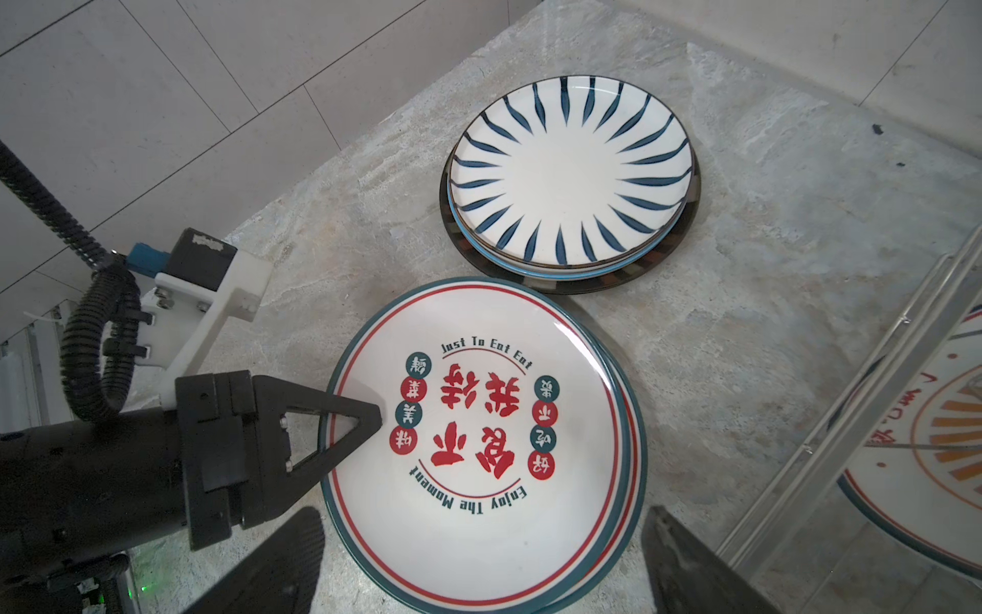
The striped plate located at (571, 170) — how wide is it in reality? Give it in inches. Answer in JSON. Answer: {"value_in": 8}
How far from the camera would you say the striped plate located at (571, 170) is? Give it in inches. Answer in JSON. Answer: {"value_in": 12}
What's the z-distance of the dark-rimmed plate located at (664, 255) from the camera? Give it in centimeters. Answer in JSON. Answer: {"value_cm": 27}
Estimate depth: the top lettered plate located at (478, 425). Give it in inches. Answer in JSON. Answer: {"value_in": 10}
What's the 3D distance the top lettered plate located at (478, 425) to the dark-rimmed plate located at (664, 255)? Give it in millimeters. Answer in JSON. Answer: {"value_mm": 186}
